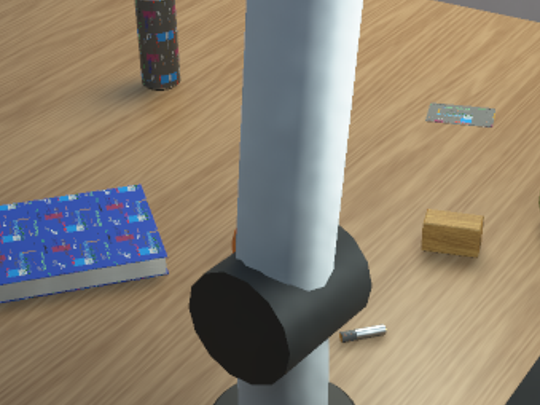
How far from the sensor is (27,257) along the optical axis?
45.59 inches

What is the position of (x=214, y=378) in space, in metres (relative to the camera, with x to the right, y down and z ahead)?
(-0.051, 0.161, 1.021)

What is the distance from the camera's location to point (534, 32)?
169.4 centimetres

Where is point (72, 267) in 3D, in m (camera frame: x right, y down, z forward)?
(-0.200, 0.066, 1.141)

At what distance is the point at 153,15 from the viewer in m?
1.484

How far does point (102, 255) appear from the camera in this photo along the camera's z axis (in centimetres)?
115.8

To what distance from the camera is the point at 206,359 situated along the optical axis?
104.5 cm

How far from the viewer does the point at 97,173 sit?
1352 millimetres

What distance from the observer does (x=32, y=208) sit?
124.2cm

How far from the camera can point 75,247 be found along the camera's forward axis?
117.2 centimetres

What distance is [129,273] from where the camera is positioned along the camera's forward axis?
1154 millimetres
